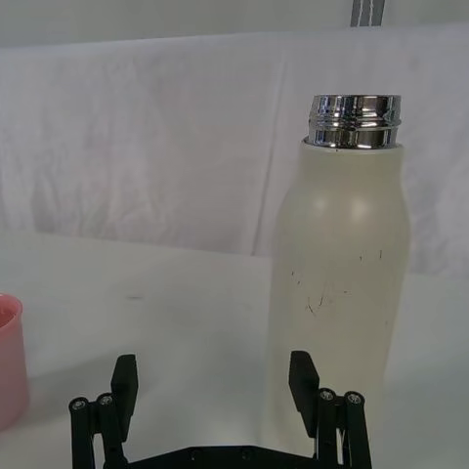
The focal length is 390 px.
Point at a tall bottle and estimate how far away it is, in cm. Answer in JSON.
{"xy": [342, 227], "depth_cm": 17.6}
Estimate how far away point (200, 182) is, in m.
0.610
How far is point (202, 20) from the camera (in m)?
0.753
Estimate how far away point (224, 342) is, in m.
0.369
